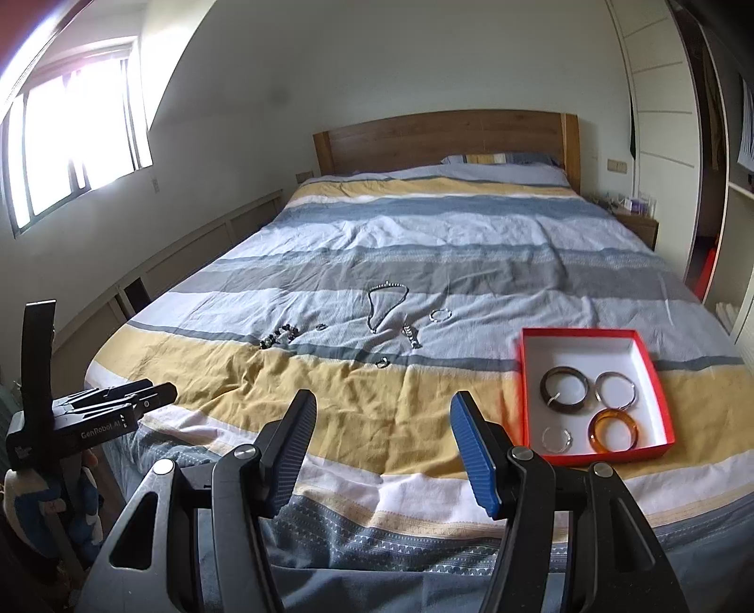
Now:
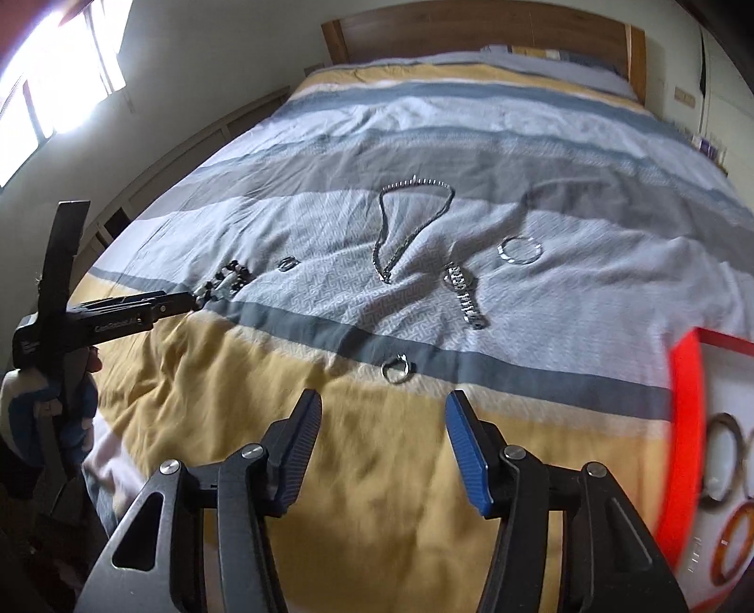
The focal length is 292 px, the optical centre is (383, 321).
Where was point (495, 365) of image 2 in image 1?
[423, 358]
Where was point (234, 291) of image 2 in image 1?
[290, 340]
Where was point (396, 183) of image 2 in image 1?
[377, 286]
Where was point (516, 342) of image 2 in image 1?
[434, 351]
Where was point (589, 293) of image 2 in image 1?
[473, 328]
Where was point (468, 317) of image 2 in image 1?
[412, 344]
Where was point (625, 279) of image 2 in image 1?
[496, 319]
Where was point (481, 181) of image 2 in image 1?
[424, 282]
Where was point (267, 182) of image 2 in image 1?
[293, 280]
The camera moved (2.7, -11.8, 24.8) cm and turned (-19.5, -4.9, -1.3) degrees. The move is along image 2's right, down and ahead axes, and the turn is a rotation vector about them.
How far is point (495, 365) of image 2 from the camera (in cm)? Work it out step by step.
Same point in image 1: (423, 358)
Lens distortion: small
With the camera's turn undone = (423, 358) rotated by (19.5, 4.9, 1.3) degrees = (450, 258)
Shift in y = 258 - 365 = -107 px
Pixels from centre = 258 - 321 = -63 px
Depth = (focal length * move down - pixels from centre * move ahead) / shift = (292 * (-11.8) - (-63) * 24.8) / (-107) = (-3445.6 - (-1562.4)) / (-107) = -1883.2 / (-107) = 17.6 cm
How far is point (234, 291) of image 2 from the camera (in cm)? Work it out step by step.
Same point in image 1: (290, 340)
Lens distortion: too large to triangulate
Depth by eye ~ 27.4 cm
